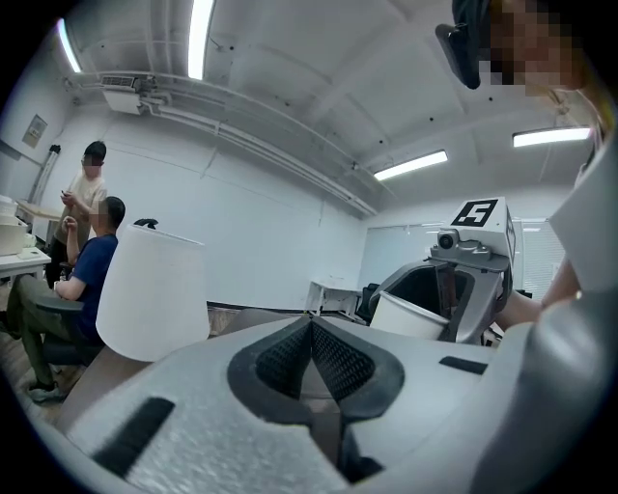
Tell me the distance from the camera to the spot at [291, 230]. ~2.8m
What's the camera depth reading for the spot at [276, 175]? ~2.7m
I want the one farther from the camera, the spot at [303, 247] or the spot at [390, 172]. the spot at [303, 247]
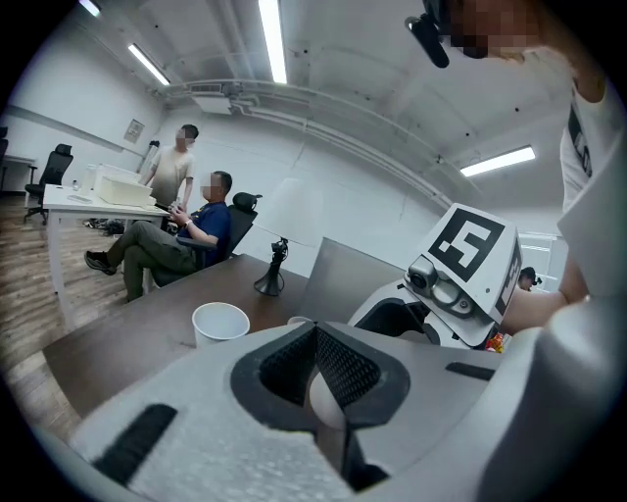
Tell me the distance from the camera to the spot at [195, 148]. ~2.4m
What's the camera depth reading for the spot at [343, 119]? ~2.4m
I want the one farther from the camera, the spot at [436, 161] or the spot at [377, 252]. the spot at [377, 252]
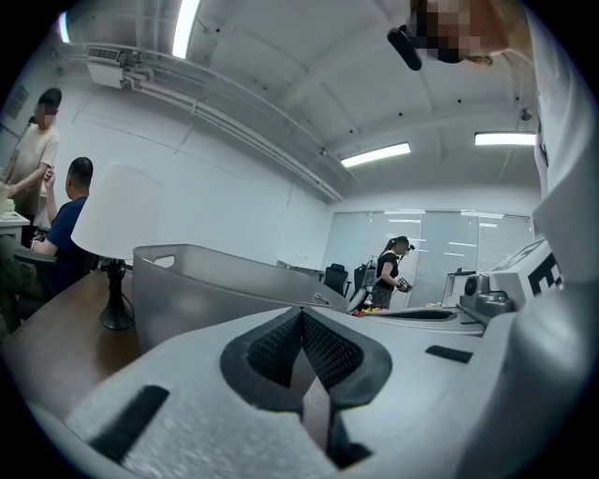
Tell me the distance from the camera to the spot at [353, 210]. ~3.4m
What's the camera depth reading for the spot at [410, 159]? ~2.4m
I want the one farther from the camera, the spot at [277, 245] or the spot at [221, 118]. the spot at [277, 245]
